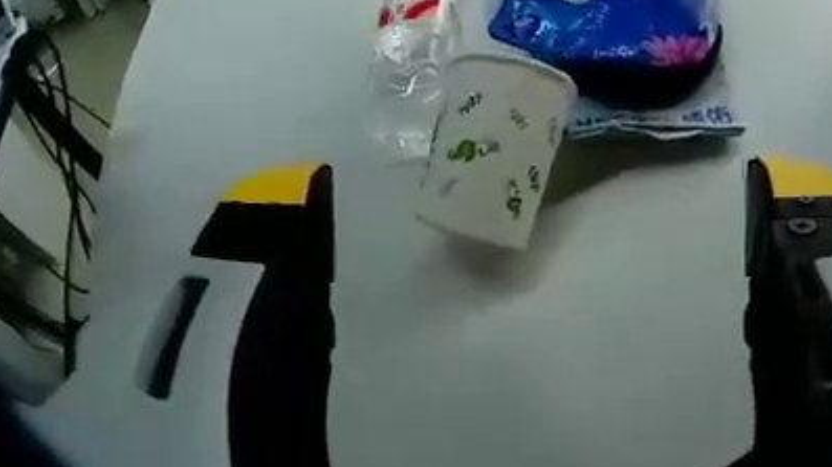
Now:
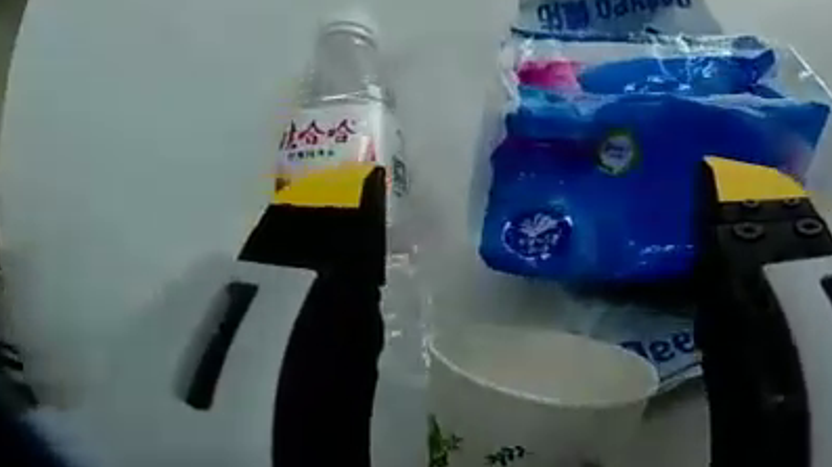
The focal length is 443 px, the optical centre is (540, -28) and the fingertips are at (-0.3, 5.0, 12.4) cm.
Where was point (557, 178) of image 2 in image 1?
[537, 3]
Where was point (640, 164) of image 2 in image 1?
out of view
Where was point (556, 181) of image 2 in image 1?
[538, 4]
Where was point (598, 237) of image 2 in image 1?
[561, 33]
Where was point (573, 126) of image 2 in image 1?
out of view
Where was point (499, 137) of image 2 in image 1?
out of view
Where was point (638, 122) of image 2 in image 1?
out of view
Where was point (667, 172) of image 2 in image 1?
[610, 4]
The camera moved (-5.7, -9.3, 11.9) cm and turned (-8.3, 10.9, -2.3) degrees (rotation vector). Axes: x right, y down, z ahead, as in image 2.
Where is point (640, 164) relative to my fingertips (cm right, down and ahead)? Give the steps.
Same point in image 1: out of view, so can't triangulate
Estimated depth ≈ 14.9 cm
Right of the camera ≈ 3.7 cm
Down from the camera ≈ 7.1 cm
Offset = (right, down, depth) − fingertips = (3.7, 7.1, 14.9) − (-0.3, 5.0, 12.4) = (4.0, 2.1, 2.5) cm
Would the fingertips close on that exact spot? no
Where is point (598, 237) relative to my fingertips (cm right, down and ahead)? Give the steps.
Same point in image 1: (561, 33)
Lens distortion: too large to triangulate
Estimated depth ≈ 13.0 cm
Right of the camera ≈ 2.0 cm
Down from the camera ≈ 9.0 cm
Offset = (right, down, depth) − fingertips = (2.0, 9.0, 13.0) − (-0.3, 5.0, 12.4) = (2.3, 4.0, 0.6) cm
Would the fingertips close on that exact spot? no
